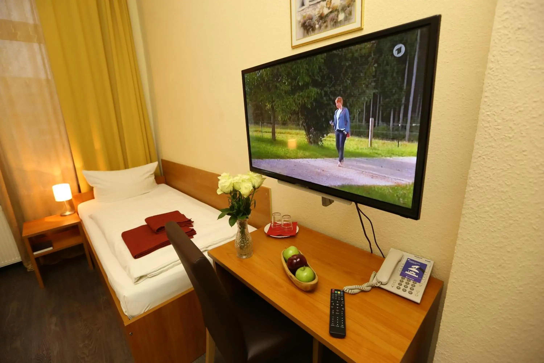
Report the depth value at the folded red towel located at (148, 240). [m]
Estimated at 1.786 m.

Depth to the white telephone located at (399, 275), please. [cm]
Looks like 120.3 cm.

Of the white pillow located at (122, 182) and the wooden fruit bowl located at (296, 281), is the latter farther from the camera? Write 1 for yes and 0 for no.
0

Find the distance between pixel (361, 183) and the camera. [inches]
I'd say 44.9 in.

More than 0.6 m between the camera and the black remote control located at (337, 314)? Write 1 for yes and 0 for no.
1

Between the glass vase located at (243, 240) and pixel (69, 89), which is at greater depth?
Pixel (69, 89) is farther.

